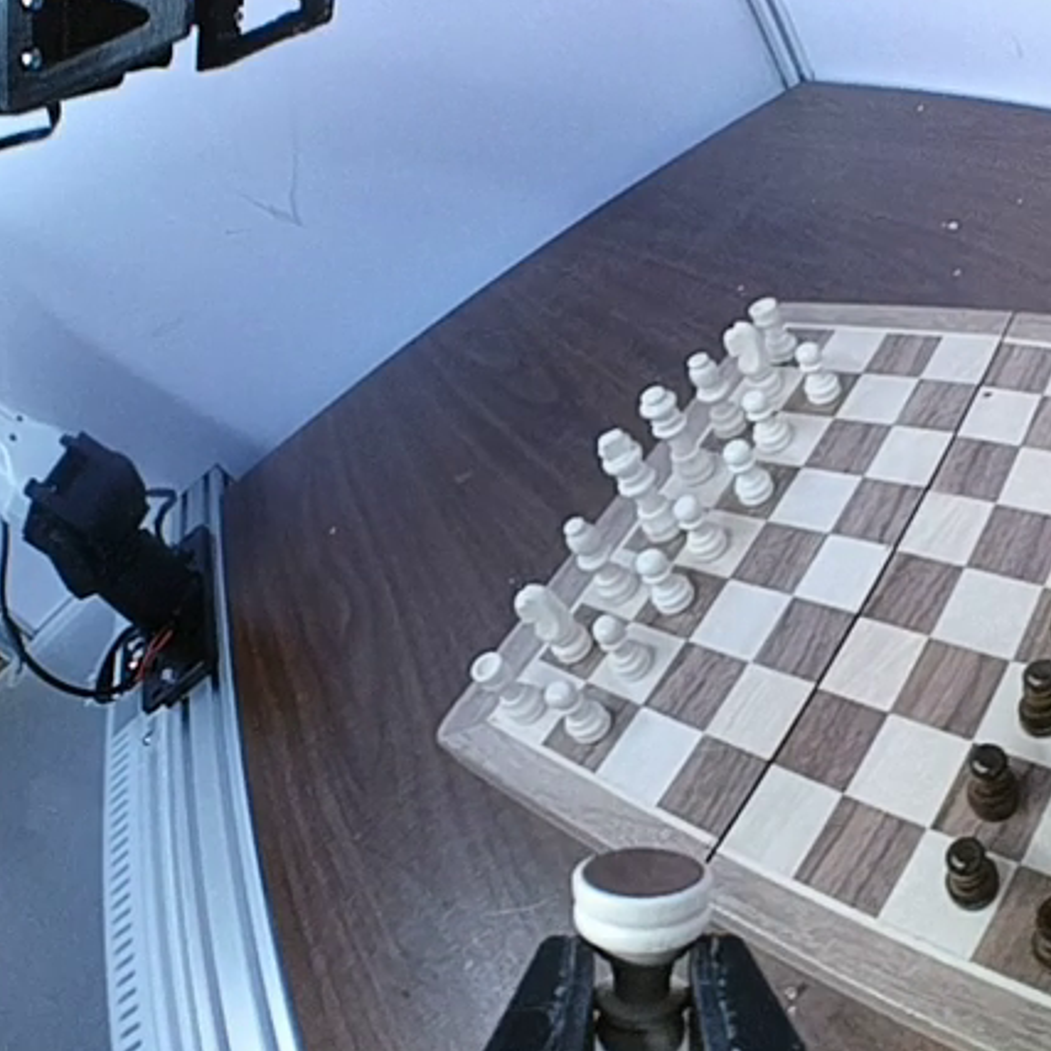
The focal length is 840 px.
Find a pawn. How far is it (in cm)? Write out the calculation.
Position in the image: (670, 584)
Endpoints: (639, 561), (686, 608)
Size in the image = √((686 − 639)² + (608 − 561)²) = 66 px
Physical size ≈ 2.7 cm
Depth = focal length × physical size / size in the image = 840 × 2.7 / 66 = 34.4 cm
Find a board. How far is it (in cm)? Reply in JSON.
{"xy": [801, 724], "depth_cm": 26.5}
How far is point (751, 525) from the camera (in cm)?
33.8
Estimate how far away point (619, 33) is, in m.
0.719
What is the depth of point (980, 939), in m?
0.192
